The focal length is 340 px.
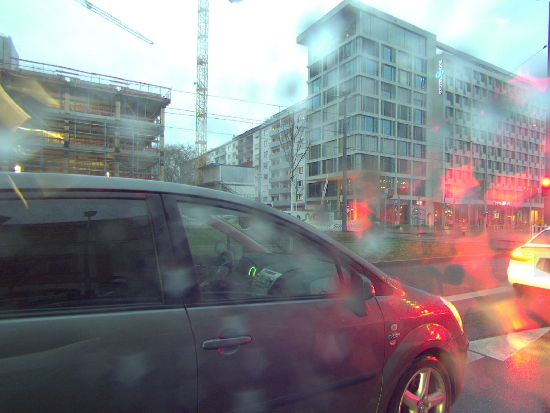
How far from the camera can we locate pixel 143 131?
4641 centimetres

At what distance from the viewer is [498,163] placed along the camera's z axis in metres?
74.4

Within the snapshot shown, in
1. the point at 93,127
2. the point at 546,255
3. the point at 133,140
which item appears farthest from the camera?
the point at 133,140

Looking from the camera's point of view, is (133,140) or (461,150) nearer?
(133,140)

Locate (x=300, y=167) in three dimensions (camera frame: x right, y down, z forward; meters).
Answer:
(5.67, -8.53, 77.03)

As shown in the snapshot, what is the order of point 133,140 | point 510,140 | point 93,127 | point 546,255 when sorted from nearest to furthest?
point 546,255 < point 93,127 < point 133,140 < point 510,140

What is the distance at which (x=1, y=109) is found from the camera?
3537 cm

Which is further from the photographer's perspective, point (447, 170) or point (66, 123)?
point (447, 170)

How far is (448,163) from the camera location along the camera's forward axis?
65013 millimetres

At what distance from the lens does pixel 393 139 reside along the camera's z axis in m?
60.2

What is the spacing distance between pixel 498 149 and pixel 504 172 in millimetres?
5264

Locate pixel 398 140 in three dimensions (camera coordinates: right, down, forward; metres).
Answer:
(21.83, -11.23, 60.66)

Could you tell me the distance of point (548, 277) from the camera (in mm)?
5270

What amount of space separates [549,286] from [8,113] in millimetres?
46155

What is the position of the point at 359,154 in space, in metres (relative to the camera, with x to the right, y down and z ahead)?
(13.82, -8.22, 56.06)

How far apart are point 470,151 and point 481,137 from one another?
512 cm

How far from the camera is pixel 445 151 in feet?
214

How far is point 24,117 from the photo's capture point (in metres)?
39.5

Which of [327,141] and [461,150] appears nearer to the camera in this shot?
[327,141]

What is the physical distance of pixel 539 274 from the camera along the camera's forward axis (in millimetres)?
5379

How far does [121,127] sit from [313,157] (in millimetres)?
35028

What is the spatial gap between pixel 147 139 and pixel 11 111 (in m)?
13.7

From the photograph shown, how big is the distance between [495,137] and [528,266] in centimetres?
8248
